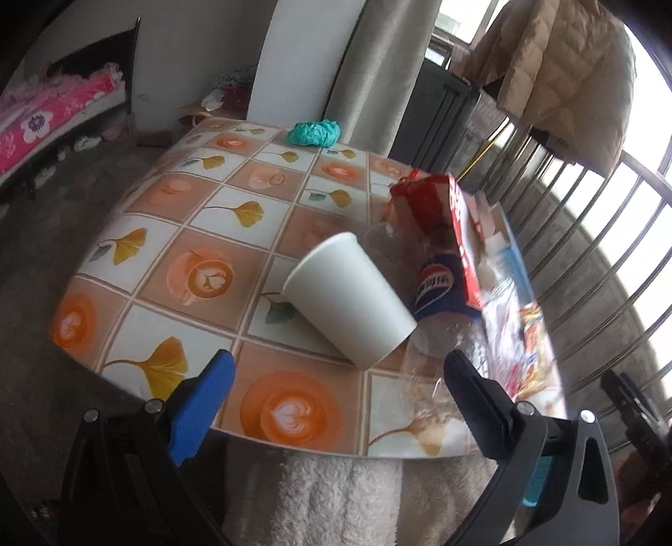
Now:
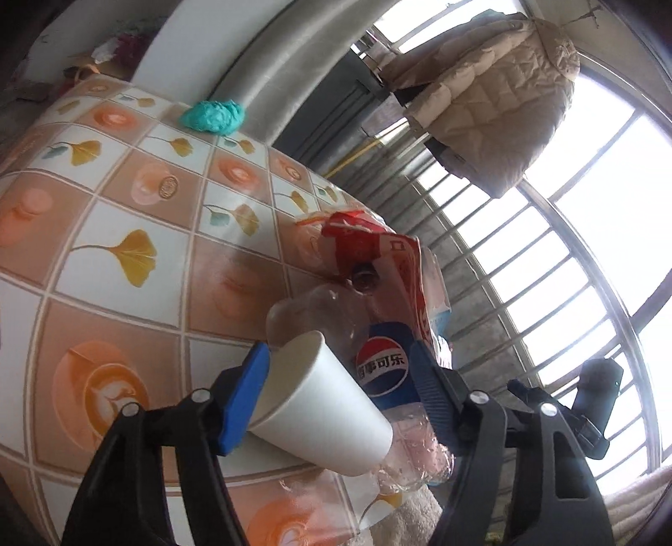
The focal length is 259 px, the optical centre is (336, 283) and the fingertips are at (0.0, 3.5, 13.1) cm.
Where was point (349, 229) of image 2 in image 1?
[409, 184]
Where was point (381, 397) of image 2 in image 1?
[424, 308]
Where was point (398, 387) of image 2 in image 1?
[439, 299]
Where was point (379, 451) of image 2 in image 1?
[394, 338]
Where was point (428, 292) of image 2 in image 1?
[482, 226]
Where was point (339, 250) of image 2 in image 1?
[413, 209]
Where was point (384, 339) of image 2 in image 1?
[436, 265]
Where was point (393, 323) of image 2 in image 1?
[447, 254]
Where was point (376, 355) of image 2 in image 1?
[427, 278]
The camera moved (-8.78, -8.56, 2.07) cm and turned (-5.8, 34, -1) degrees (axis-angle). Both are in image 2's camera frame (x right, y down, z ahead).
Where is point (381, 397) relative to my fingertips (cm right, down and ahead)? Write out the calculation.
In image 1: (424, 308)
Lens distortion: small
With the camera's turn undone = (424, 308) rotated by (5.8, -34, 1) degrees = (265, 281)
Disparity in x = 265 - 381 = -116 px
Pixels from centre = 265 - 336 = -71 px
Depth = (focal length * move right - pixels from centre * move ahead) / disparity = (259 * (-8.78) - (-71) * 2.07) / (-116) = (-2274.02 - (-146.97)) / (-116) = -2127.05 / (-116) = 18.3 cm
Right of the camera ~ 3.5 cm
Down from the camera ~ 8.8 cm
Offset = (right, down, depth) - fingertips = (3.5, 8.8, 18.3) - (0.0, 3.5, 13.1) = (3.5, 5.3, 5.2) cm
Between the fingers? no
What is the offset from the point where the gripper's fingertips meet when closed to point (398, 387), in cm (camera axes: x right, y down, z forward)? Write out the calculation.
In image 1: (439, 299)
Lens distortion: small
With the camera's turn undone = (439, 299) rotated by (5.8, -34, 1) degrees = (279, 272)
Disparity in x = 279 - 398 = -119 px
Pixels from centre = 279 - 336 = -57 px
Depth = (focal length * move right - pixels from centre * move ahead) / disparity = (259 * (-8.78) - (-57) * 2.07) / (-119) = (-2274.02 - (-117.99)) / (-119) = -2156.03 / (-119) = 18.1 cm
Right of the camera ~ 4.7 cm
Down from the camera ~ 7.9 cm
Offset = (right, down, depth) - fingertips = (4.7, 7.9, 18.1) - (0.0, 3.5, 13.1) = (4.7, 4.4, 5.0) cm
Between the fingers? no
